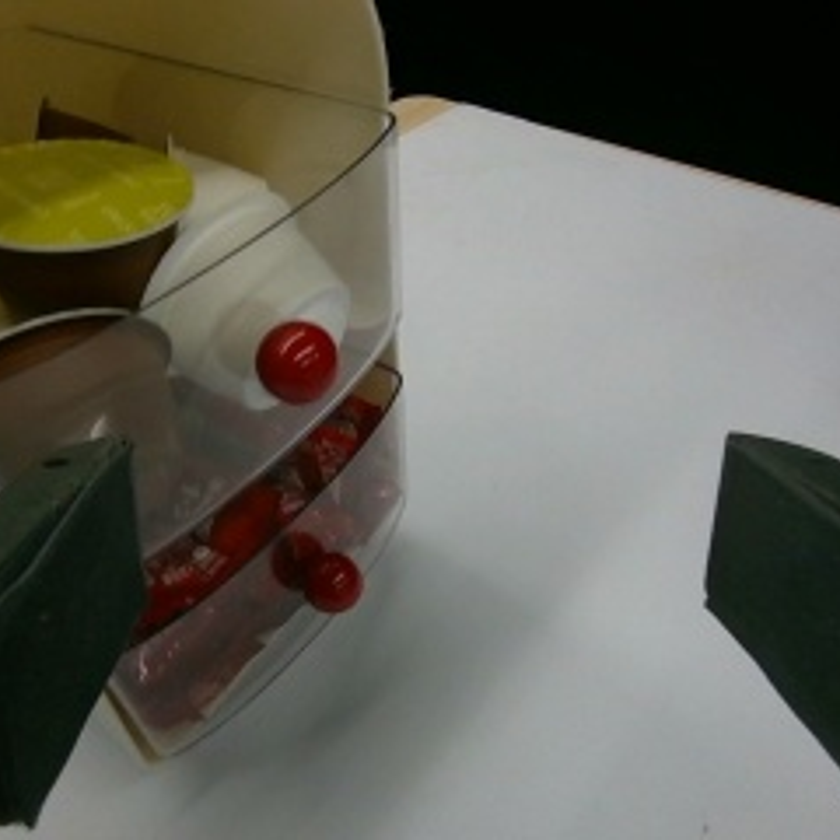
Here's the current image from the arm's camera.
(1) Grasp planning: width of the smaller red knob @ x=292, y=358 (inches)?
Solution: 0.7 inches
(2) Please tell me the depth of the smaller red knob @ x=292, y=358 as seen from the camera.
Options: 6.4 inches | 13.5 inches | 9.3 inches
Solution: 6.4 inches
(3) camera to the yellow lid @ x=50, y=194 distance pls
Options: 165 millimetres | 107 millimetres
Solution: 165 millimetres
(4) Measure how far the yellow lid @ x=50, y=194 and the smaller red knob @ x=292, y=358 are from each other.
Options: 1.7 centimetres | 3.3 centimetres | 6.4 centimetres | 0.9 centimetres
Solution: 6.4 centimetres
